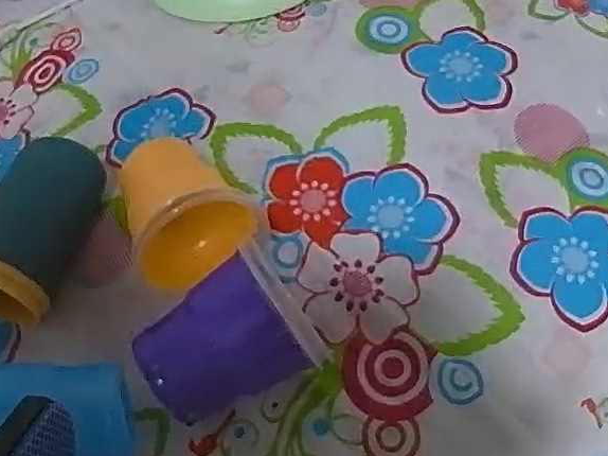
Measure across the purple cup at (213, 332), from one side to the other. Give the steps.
Actual size ≈ 5.7 cm
Edges: (188, 294), (256, 394)
Size in the image = √((256 - 188)² + (394 - 294)²) = 121 px
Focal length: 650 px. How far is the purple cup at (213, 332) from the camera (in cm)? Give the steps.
Distance from the camera = focal length · actual size / size in the image = 650 · 5.7 / 121 = 30.6 cm
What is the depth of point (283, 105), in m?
0.450
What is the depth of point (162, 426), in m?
0.323
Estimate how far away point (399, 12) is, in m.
0.507
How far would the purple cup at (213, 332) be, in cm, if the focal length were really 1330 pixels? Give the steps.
Distance from the camera = focal length · actual size / size in the image = 1330 · 5.7 / 121 = 62.7 cm
